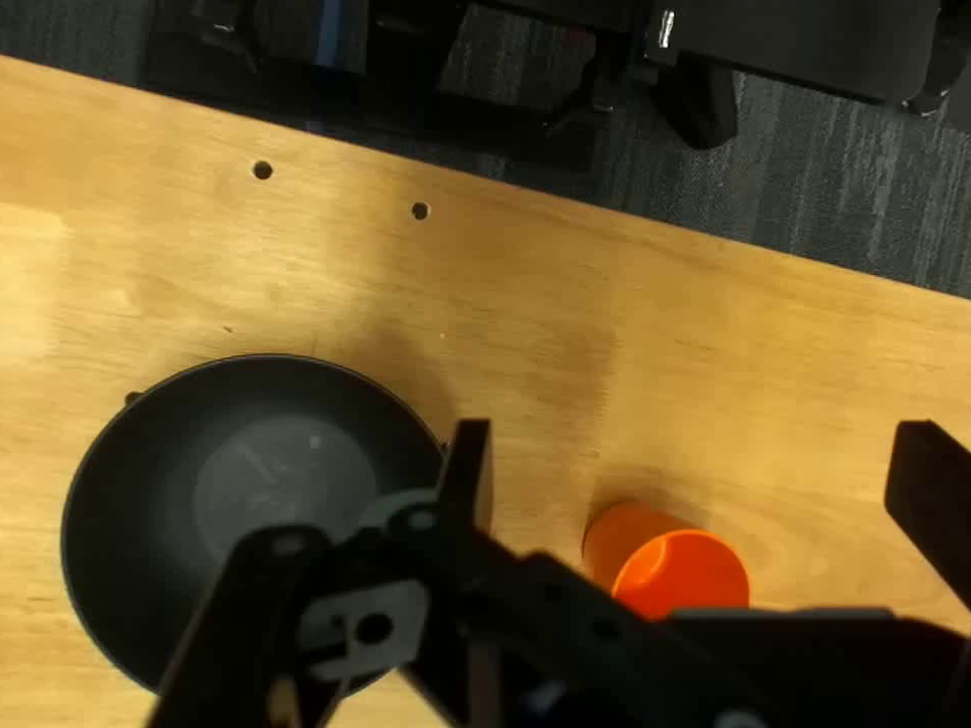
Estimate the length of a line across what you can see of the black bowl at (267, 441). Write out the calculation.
Real size ~ 15.9 cm
Edges: (70, 596), (366, 378)
Apparent size = sqrt((366 - 70)**2 + (596 - 378)**2) = 368 px
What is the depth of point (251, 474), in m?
0.394
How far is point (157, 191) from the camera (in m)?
0.366
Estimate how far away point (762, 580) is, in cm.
47.7
